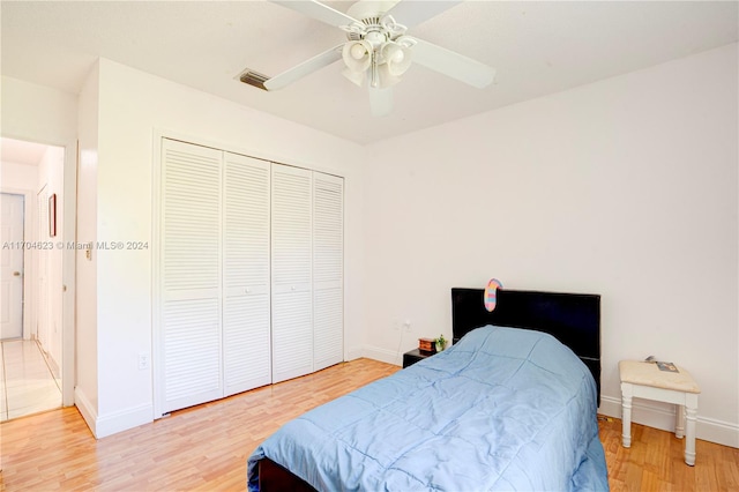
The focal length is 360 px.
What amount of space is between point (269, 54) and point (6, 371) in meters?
4.27

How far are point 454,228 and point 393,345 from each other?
4.98 feet

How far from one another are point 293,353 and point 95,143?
2396mm

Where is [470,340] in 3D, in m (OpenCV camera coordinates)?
(0.78, 0.73, 2.76)

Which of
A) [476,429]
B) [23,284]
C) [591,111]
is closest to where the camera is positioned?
[476,429]

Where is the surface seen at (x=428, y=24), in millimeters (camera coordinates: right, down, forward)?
(340, -1265, 2031)

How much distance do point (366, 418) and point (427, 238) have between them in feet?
7.74

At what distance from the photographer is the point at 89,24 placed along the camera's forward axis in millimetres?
2053

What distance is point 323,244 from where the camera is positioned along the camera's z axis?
391 centimetres

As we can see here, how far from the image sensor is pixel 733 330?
226 cm

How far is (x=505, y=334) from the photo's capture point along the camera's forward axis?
266cm

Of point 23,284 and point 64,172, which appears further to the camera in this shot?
point 23,284

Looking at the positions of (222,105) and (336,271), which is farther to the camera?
(336,271)

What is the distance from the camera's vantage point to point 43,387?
327 centimetres

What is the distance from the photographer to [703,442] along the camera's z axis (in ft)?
7.58

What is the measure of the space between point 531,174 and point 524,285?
96cm

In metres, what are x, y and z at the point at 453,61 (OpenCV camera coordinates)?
(0.43, -0.95, 1.84)

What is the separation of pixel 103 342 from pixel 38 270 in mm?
3820

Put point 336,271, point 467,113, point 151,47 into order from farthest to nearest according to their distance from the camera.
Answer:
point 336,271 > point 467,113 > point 151,47

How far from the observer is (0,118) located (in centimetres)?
258

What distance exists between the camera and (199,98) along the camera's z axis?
9.56 ft

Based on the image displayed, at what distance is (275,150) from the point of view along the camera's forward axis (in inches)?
135

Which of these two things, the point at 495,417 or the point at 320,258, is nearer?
the point at 495,417
